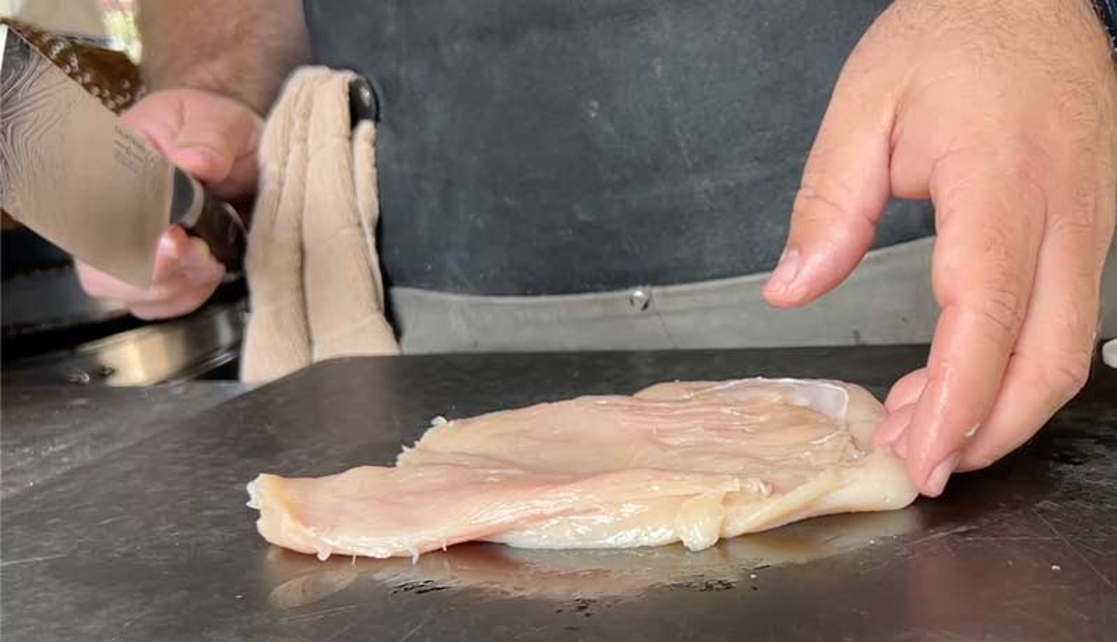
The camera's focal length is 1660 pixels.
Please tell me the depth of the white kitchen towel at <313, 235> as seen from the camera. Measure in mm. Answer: about 740 millimeters
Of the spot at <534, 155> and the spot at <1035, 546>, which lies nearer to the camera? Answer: the spot at <1035, 546>
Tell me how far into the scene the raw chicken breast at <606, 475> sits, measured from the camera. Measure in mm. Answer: about 477 millimeters
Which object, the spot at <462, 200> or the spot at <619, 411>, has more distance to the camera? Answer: the spot at <462, 200>
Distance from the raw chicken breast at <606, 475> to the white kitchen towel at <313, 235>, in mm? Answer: about 302 millimeters
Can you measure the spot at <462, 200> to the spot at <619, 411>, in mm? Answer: about 214 millimeters
